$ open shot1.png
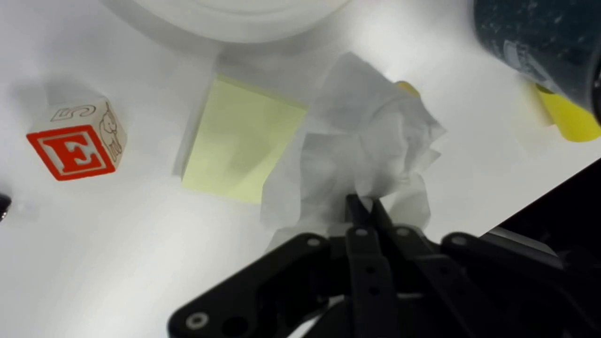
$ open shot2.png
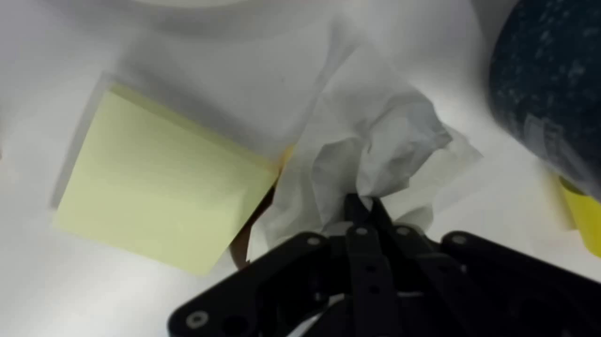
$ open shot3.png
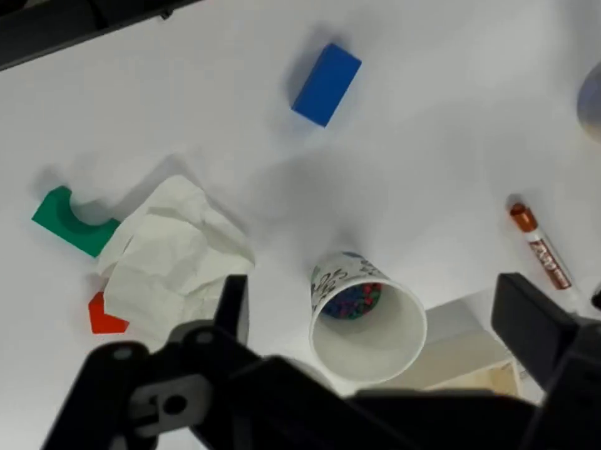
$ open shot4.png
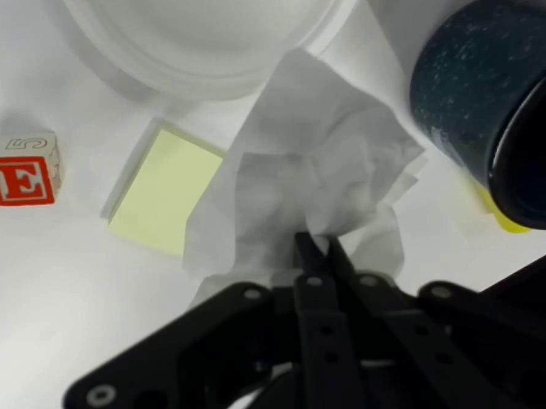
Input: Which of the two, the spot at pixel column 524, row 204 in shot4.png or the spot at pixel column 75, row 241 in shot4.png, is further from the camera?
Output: It would be the spot at pixel column 75, row 241 in shot4.png.
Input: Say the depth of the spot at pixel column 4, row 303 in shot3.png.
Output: That's 0.426 metres.
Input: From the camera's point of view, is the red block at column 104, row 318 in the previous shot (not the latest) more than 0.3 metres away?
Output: Yes
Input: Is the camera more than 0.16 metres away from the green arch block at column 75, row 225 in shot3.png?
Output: Yes
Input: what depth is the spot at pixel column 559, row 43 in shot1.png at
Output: Estimated at 0.143 metres.
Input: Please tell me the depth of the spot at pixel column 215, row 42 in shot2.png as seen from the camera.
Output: It's about 0.133 metres away.
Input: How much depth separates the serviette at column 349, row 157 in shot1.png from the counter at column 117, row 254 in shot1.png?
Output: Depth difference is 0.105 metres.
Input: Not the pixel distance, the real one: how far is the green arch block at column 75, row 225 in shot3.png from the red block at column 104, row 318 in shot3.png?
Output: I get 0.087 metres.
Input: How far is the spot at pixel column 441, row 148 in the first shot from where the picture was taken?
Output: That's 0.261 metres.
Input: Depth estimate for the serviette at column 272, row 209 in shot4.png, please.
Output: 0.157 metres, roughly.
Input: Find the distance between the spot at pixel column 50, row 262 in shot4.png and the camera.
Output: It's roughly 0.291 metres from the lens.
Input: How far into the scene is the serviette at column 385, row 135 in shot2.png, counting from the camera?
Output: 0.146 metres or so.
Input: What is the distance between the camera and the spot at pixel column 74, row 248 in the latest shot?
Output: Roughly 0.289 metres from the viewpoint.
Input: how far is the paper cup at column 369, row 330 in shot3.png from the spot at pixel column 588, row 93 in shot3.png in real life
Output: Around 0.281 metres.
